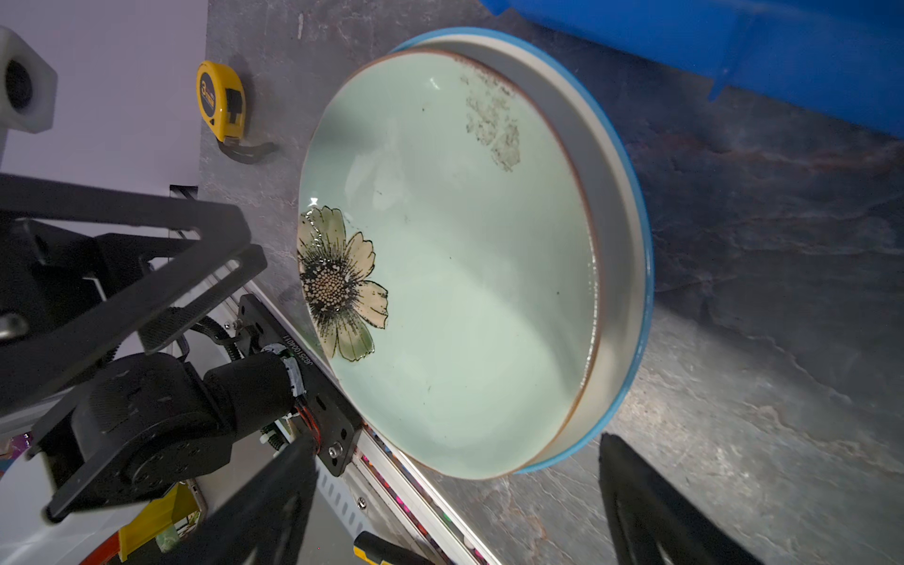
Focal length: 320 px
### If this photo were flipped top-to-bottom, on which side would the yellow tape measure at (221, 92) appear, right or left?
Left.

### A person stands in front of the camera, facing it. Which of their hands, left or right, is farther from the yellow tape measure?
Left.

